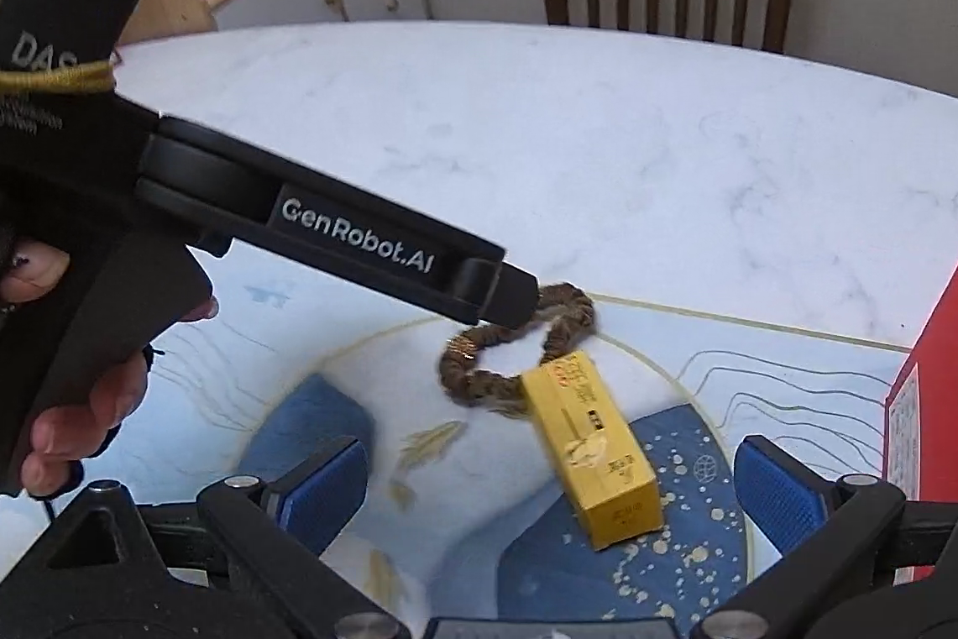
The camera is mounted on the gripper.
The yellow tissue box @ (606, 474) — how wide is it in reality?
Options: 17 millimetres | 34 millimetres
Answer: 34 millimetres
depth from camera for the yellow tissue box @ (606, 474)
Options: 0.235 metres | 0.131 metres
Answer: 0.235 metres
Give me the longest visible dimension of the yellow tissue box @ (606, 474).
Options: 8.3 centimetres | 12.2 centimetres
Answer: 8.3 centimetres
